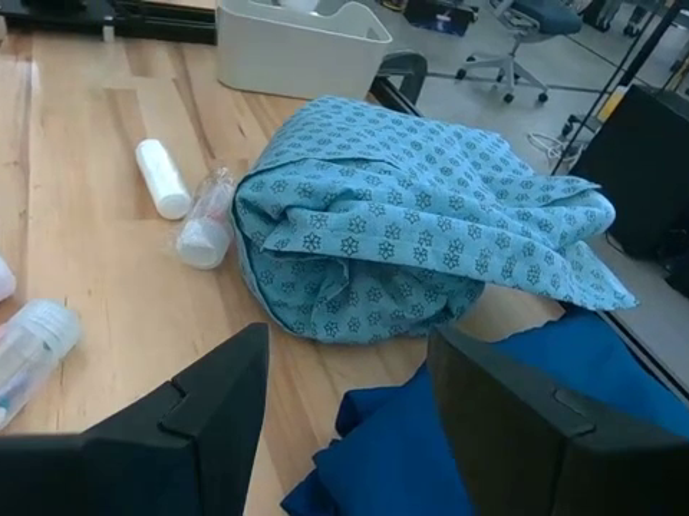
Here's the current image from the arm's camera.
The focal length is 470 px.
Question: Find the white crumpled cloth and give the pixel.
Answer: white crumpled cloth not found

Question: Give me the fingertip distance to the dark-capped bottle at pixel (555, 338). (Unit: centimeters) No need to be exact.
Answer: not in frame

